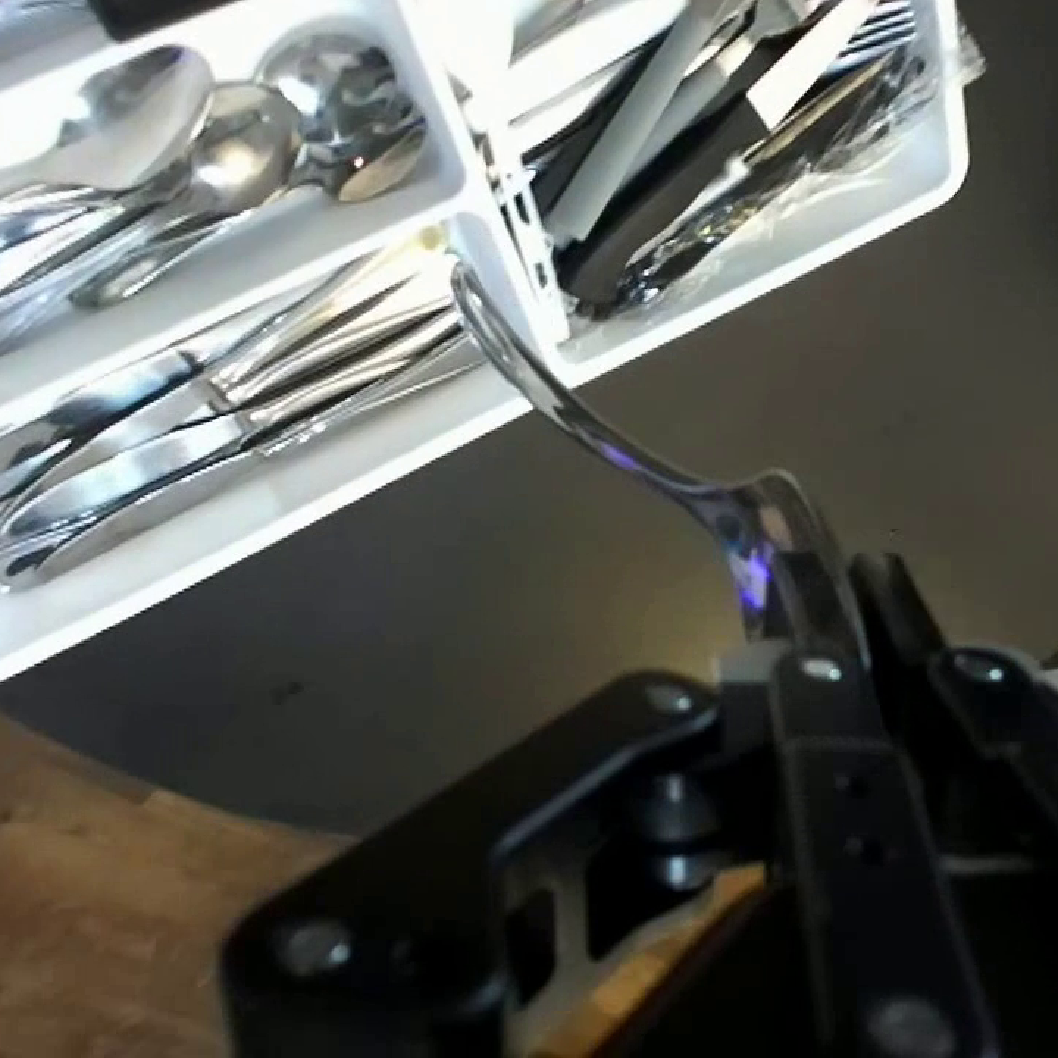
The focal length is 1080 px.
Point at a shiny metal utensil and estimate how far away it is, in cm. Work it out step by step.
Pixel: (243, 152)
Endpoints: (3, 352), (290, 104)
Span in pixels = √((290 - 3)² + (352 - 104)²) = 379 px
Actual span ≈ 14.5 cm
Depth = focal length × actual span / span in pixels = 1080 × 14.5 / 379 = 41.3 cm
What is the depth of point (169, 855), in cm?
151.0
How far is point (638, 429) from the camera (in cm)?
56.5
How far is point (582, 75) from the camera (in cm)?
44.8
